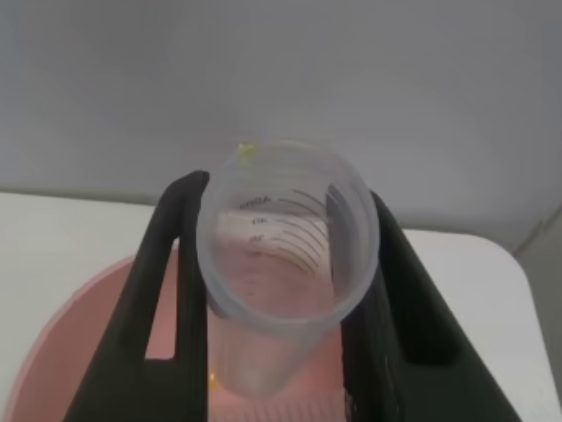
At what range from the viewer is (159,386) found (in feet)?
0.234

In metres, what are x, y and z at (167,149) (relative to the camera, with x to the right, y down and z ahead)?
(-0.060, -0.032, 0.272)

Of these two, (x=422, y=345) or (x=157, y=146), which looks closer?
(x=422, y=345)

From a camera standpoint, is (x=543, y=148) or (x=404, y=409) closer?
(x=404, y=409)

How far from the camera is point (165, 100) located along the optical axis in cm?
24.5

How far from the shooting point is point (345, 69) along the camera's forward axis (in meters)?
0.232

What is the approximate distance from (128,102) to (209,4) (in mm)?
67

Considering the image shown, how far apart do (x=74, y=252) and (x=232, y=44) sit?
0.149 metres

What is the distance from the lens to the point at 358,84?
239 millimetres

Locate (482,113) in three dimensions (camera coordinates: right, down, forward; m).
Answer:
(0.092, -0.045, 0.256)

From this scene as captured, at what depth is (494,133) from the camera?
10.51 inches

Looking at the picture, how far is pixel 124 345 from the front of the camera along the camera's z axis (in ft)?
0.250

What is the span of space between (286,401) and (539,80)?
7.03 inches

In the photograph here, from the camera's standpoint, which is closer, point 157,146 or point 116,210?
point 157,146

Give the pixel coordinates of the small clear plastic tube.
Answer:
[286,254]

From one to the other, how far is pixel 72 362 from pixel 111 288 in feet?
0.105

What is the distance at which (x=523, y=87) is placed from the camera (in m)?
0.243

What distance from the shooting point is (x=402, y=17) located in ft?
0.693
